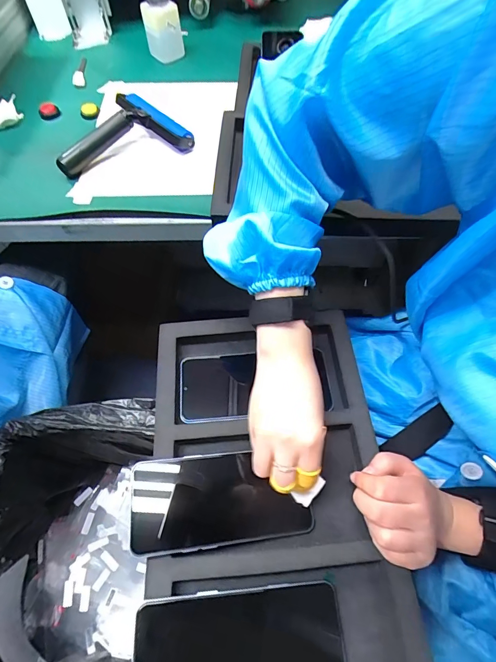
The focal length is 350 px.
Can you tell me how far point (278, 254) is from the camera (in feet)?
0.91

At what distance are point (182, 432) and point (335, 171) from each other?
0.29 metres

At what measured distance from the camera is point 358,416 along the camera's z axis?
14.46 inches

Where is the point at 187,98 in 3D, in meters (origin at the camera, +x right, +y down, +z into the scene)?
(-0.118, -0.454, 0.689)

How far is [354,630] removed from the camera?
29.3cm

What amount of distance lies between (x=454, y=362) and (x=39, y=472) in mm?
530

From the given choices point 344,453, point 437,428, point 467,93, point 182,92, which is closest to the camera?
point 467,93

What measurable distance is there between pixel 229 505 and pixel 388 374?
0.30m

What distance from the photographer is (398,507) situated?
28.9 centimetres

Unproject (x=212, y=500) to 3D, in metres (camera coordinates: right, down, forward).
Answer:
(-0.052, 0.249, 0.520)

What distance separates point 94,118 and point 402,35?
1.891 feet

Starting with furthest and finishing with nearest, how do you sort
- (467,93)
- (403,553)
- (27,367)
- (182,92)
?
1. (182,92)
2. (27,367)
3. (403,553)
4. (467,93)

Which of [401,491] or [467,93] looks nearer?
[467,93]

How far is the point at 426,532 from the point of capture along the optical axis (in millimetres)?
293

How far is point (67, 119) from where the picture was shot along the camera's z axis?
0.62 meters

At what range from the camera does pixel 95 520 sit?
0.56 m

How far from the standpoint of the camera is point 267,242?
0.27 m

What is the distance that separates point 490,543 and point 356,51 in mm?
414

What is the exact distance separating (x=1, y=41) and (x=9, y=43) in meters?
0.03

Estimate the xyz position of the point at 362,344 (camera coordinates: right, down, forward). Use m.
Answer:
(0.159, 0.018, 0.489)

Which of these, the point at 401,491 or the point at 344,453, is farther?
the point at 344,453

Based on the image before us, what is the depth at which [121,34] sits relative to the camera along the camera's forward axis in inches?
31.27

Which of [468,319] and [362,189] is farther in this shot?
[362,189]
